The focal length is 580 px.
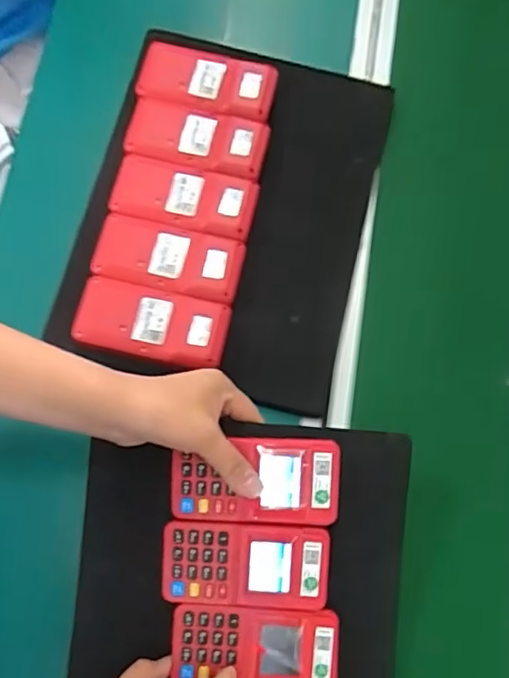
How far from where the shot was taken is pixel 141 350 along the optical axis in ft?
1.633

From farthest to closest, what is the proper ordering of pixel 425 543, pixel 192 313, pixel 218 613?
1. pixel 425 543
2. pixel 192 313
3. pixel 218 613

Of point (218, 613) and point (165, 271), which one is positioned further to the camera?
point (165, 271)

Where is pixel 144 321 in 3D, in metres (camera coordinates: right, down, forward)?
(-0.094, -0.007, 0.508)

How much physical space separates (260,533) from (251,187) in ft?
1.035

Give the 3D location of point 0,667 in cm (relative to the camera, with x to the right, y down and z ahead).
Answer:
(-19.9, 25.5, 39.5)

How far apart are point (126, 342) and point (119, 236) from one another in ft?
0.334

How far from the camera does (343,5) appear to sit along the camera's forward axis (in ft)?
2.640

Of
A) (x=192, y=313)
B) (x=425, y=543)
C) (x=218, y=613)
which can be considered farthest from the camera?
(x=425, y=543)

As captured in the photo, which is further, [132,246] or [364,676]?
[132,246]

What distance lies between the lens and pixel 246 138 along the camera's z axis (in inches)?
23.28

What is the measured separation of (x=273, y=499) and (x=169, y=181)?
1.012 feet

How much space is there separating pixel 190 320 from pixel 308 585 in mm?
239

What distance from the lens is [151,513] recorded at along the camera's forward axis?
0.433 metres

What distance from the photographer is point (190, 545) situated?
407mm

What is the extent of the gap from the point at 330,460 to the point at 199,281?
0.657 ft

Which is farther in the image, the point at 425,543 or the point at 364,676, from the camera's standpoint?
the point at 425,543

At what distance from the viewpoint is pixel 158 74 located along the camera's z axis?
2.055 ft

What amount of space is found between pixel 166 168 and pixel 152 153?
0.019m

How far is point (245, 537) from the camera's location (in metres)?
0.409

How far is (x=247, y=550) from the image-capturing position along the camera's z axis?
0.406 m

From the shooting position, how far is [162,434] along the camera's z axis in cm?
39.9

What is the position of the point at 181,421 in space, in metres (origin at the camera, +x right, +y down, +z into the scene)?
(-0.052, 0.061, 0.400)
